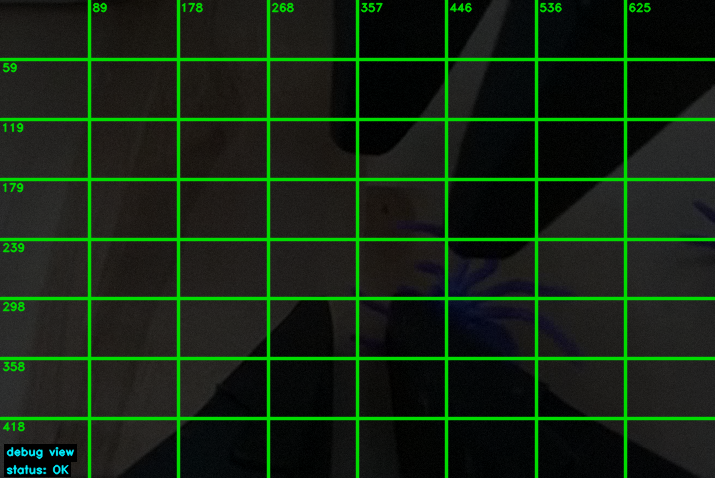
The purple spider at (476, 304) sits 1.9 cm from the gripper's fingertips.
